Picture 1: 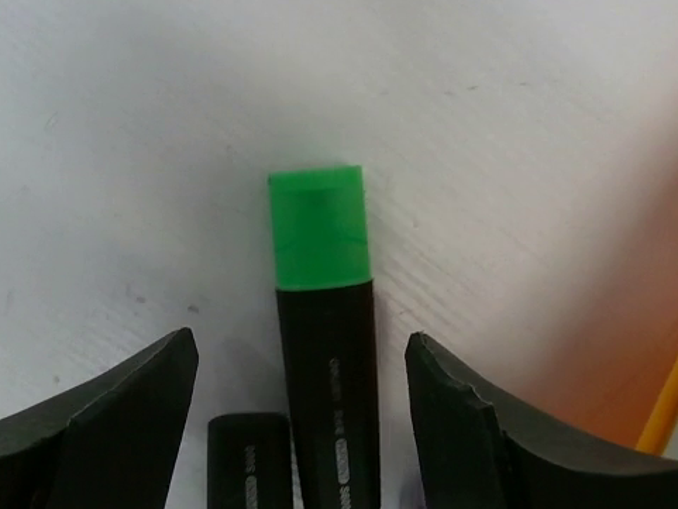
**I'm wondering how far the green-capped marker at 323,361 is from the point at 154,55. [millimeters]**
About 95mm.

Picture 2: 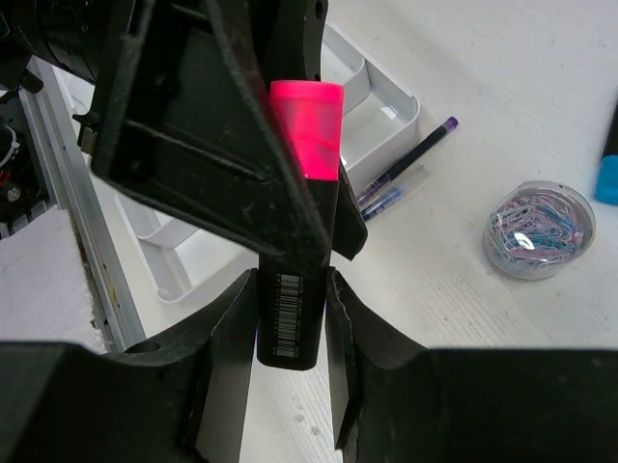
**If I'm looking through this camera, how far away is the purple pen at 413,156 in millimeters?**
About 325mm.

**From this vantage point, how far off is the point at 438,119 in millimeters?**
About 336mm.

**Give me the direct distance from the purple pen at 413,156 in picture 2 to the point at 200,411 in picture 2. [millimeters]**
About 301mm.

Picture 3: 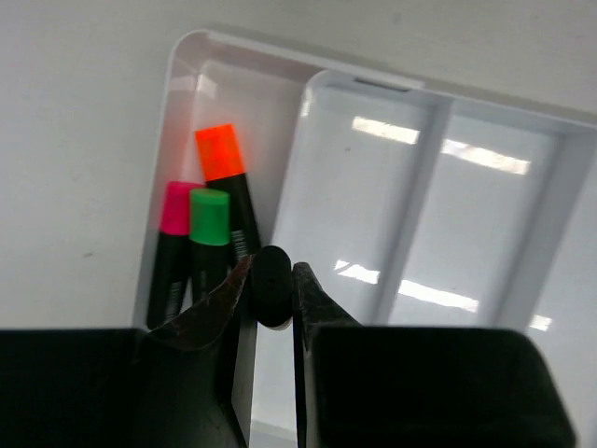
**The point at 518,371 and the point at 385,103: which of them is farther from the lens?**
The point at 385,103.

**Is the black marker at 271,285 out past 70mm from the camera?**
Yep.

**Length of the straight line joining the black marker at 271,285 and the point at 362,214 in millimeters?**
About 132mm.

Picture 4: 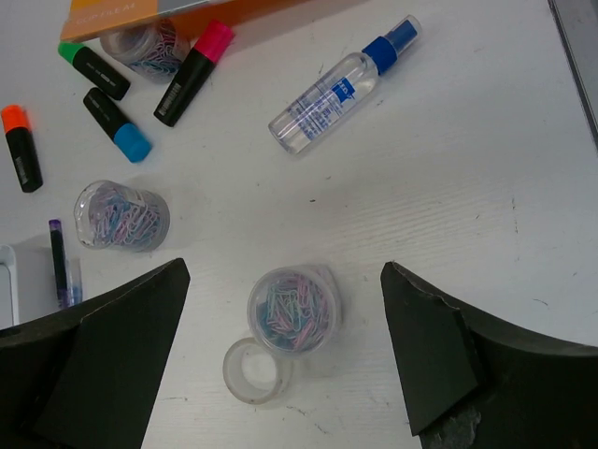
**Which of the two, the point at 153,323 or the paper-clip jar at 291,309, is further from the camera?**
The paper-clip jar at 291,309.

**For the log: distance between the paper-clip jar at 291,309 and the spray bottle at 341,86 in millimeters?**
About 163mm.

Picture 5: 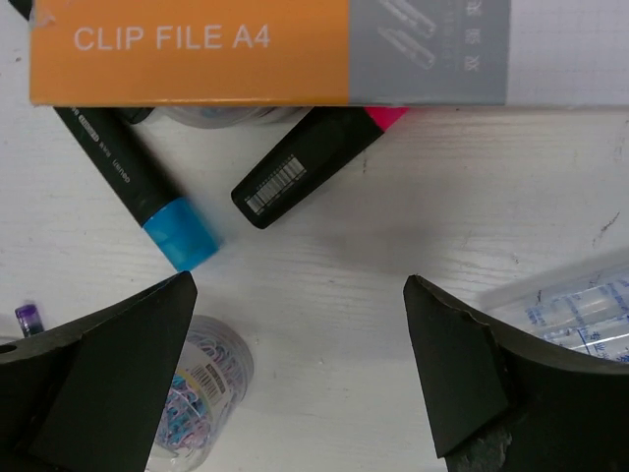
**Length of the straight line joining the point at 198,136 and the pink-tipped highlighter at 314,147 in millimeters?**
About 62mm.

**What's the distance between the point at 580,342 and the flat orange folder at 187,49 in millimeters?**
About 175mm.

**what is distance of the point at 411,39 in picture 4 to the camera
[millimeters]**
About 266mm.

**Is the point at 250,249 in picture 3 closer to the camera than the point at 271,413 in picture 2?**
Yep.

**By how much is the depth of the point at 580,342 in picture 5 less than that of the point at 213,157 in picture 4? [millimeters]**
179mm.

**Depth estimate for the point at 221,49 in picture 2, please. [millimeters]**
About 108mm.

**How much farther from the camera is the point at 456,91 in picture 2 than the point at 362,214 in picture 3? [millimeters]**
99mm.

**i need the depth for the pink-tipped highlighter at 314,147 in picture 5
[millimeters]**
About 162mm.

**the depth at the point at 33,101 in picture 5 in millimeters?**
About 105mm.

